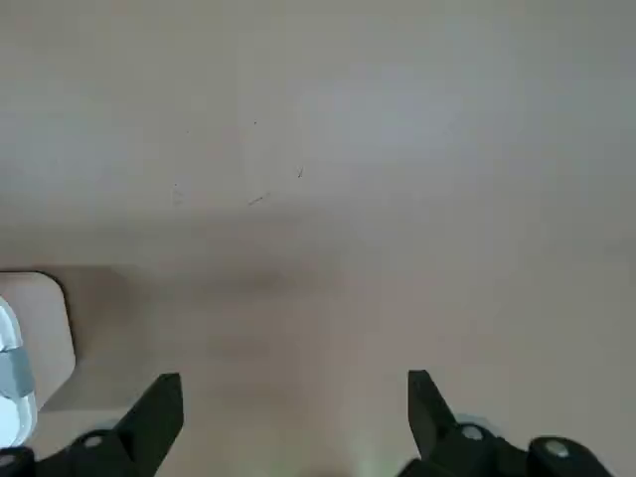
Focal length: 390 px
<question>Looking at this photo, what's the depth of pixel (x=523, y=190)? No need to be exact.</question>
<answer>About 58 cm</answer>
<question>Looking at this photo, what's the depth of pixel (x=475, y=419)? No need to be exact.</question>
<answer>About 66 cm</answer>
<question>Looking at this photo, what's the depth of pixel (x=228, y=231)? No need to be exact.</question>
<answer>About 60 cm</answer>
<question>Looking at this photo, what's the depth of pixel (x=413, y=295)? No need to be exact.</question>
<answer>About 62 cm</answer>
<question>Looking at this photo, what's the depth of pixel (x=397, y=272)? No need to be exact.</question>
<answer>About 61 cm</answer>
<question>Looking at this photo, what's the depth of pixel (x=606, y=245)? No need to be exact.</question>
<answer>About 60 cm</answer>
